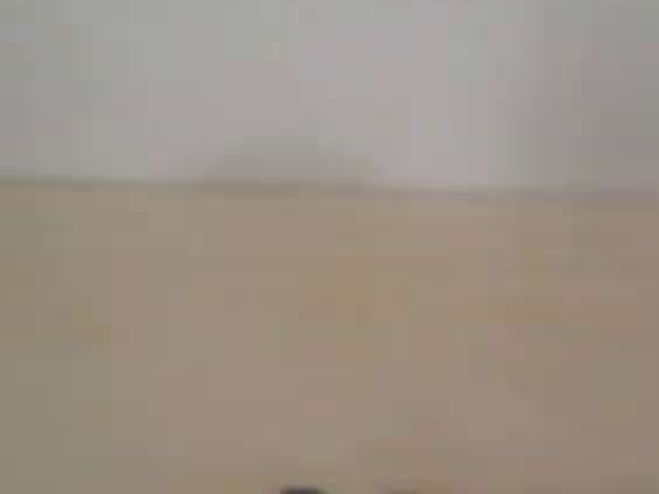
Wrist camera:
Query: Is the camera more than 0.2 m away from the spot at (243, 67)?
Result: Yes
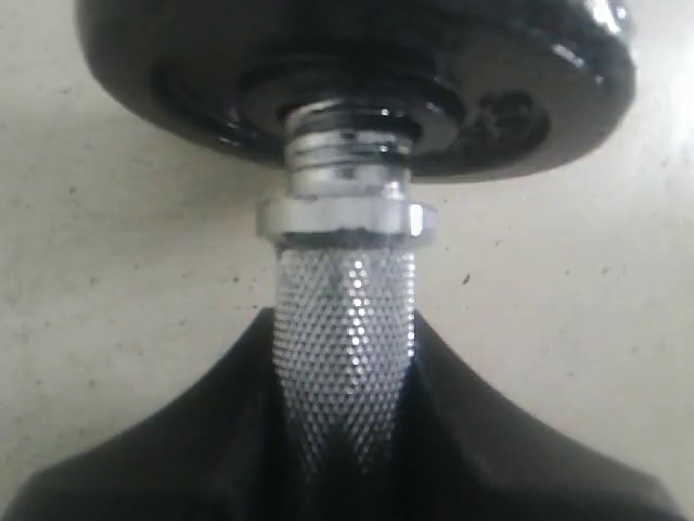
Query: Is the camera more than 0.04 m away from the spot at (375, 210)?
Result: Yes
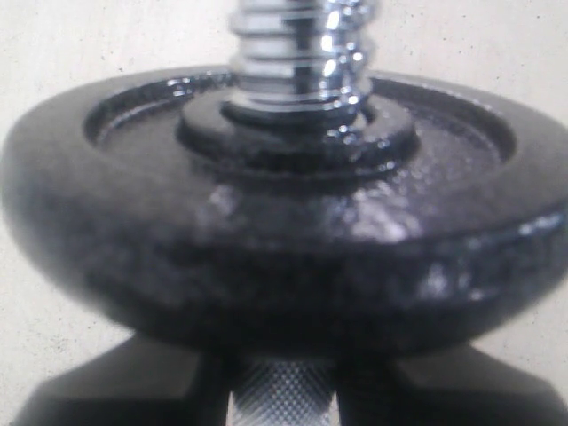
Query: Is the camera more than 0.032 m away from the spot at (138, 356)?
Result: Yes
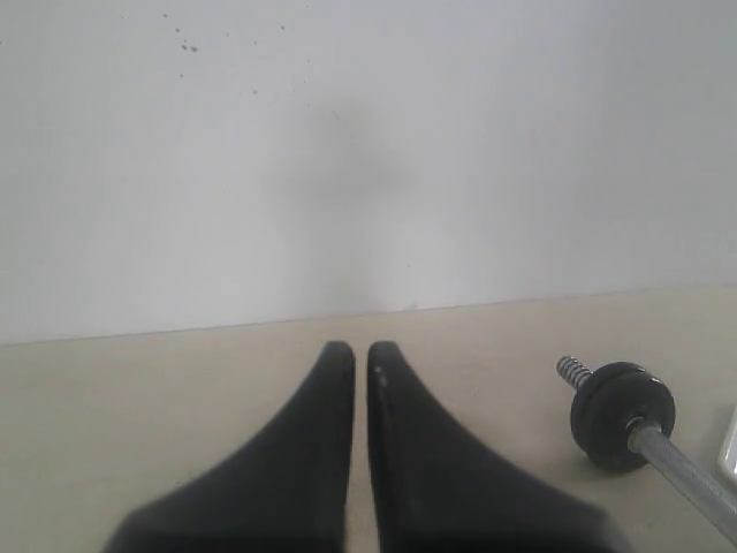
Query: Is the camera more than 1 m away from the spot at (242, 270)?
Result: No
